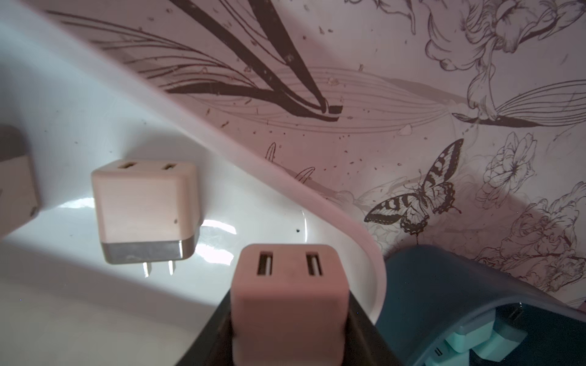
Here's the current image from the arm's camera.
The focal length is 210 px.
Q1. Estimate the camera's range to the point at column 396, row 295.
A1. about 14.8 cm

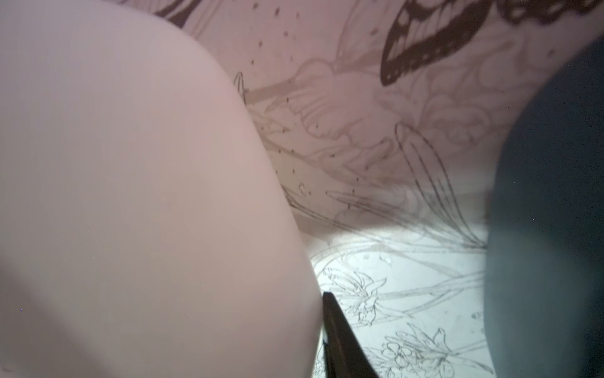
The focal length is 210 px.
Q2. Estimate the camera's range to the point at column 479, row 116.
A2. about 7.3 cm

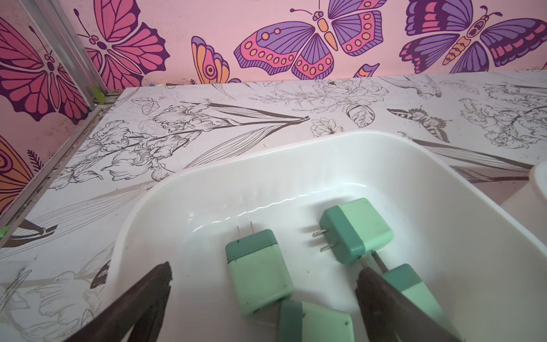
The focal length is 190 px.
Q3. Estimate the camera's range to the point at column 279, row 216.
A3. about 19.7 cm

